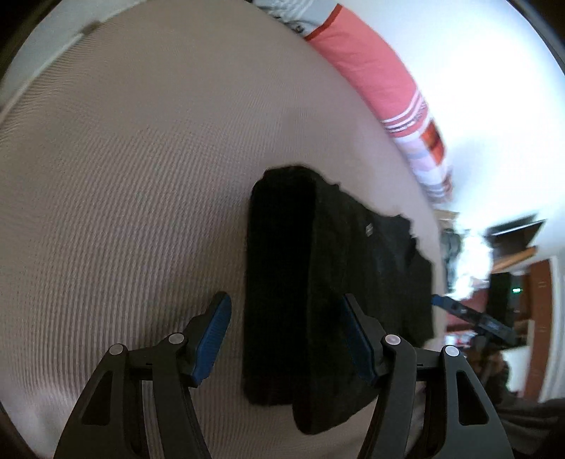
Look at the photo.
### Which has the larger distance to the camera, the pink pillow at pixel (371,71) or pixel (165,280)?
The pink pillow at pixel (371,71)

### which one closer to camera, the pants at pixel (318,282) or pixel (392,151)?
The pants at pixel (318,282)

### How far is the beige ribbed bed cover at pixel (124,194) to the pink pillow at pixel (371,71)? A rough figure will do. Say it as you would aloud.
Fifty-one centimetres

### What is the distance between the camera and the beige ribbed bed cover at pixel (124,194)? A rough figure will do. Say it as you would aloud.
Nine centimetres

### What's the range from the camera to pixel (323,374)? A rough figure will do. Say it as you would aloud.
Ten centimetres

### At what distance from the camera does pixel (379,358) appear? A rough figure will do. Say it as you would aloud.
Seven centimetres

